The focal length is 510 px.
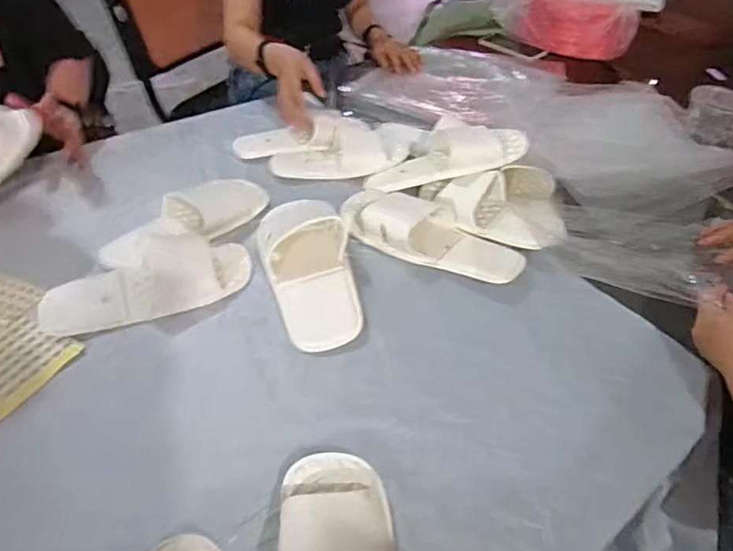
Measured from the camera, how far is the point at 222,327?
0.656 metres

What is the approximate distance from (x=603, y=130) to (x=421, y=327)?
1.965 feet

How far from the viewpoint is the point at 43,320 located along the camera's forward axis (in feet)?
2.193

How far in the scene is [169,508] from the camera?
0.508 m

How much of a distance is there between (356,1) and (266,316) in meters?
1.046

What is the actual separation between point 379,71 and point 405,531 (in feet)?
3.403

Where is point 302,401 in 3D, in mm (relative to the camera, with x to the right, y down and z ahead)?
(-67, 140, 581)

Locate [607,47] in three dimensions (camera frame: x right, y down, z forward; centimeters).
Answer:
(60.8, -57.2, 122.6)

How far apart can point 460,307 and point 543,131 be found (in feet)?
1.507

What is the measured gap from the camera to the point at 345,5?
1.346 metres

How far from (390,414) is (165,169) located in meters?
0.585

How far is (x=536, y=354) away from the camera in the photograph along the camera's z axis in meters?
0.591

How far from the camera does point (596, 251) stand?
0.707 meters

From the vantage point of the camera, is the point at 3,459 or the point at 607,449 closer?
the point at 607,449

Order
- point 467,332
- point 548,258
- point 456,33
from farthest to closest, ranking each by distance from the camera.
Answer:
point 456,33 > point 548,258 > point 467,332

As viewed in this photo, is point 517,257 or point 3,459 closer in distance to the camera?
point 3,459

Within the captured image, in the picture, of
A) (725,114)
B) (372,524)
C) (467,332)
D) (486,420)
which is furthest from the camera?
(725,114)

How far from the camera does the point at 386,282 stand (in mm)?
696

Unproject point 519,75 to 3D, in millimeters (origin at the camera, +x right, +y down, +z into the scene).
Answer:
(348, -449, 1124)

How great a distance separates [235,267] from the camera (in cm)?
70.8

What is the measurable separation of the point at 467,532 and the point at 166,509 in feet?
0.936

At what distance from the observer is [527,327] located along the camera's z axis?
24.45 inches

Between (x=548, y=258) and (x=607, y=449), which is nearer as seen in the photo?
(x=607, y=449)
